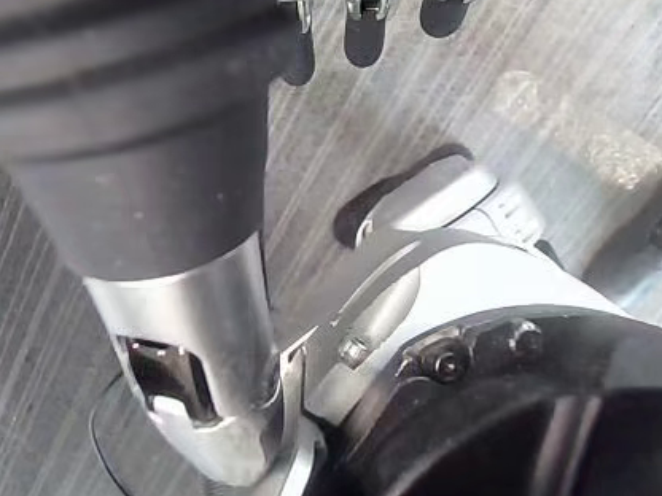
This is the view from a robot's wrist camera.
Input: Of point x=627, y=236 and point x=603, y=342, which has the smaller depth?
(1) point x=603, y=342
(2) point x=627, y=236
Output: 1
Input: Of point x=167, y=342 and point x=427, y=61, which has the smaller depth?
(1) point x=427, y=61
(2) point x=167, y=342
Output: 2
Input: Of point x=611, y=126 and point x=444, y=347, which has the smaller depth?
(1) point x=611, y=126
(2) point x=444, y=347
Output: 2
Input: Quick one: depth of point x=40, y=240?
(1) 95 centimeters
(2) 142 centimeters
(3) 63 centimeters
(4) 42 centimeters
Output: 3
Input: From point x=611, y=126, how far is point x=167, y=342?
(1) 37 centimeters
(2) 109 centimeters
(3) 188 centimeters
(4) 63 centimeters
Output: 4
